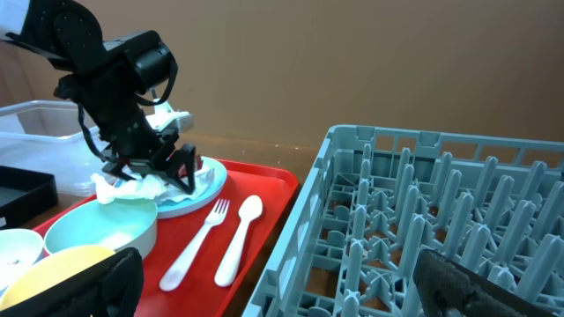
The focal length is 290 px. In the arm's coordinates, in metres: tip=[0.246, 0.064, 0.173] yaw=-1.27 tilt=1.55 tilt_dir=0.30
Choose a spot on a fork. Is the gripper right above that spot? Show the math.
Fork: at (196, 245)
Spot straight below the gripper: below the picture
Error right in the picture ≈ -0.107 m
Error up in the picture ≈ 0.199 m
Picture right, in the arm's axes = (cos(yaw), sin(yaw)) = (cos(-1.27), sin(-1.27)) = (0.296, -0.955)
Picture up, in the arm's axes = (-sin(yaw), cos(yaw)) = (0.955, 0.296)
Move = error right × picture right + error up × picture up = -0.107 × (0.296, -0.955) + 0.199 × (0.955, 0.296) = (0.158, 0.161) m
Goal = tip + move = (0.246, 0.064) + (0.158, 0.161) = (0.404, 0.225) m
Distance to move = √(0.158² + 0.161²) = 0.226 m
Lined up (within 0.02 m)? 0.226 ≥ 0.02, so no
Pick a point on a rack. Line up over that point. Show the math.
Rack: at (414, 230)
Spot straight below the gripper: below the picture
Error right in the picture ≈ 0.132 m
Error up in the picture ≈ 0.154 m
Picture right, in the arm's axes = (cos(yaw), sin(yaw)) = (cos(-1.27), sin(-1.27)) = (0.296, -0.955)
Picture up, in the arm's axes = (-sin(yaw), cos(yaw)) = (0.955, 0.296)
Move = error right × picture right + error up × picture up = 0.132 × (0.296, -0.955) + 0.154 × (0.955, 0.296) = (0.186, -0.080) m
Goal = tip + move = (0.246, 0.064) + (0.186, -0.080) = (0.432, -0.016) m
Distance to move = √(0.186² + (-0.080)²) = 0.202 m
Already lined up (within 0.02 m)? 0.202 ≥ 0.02, so no
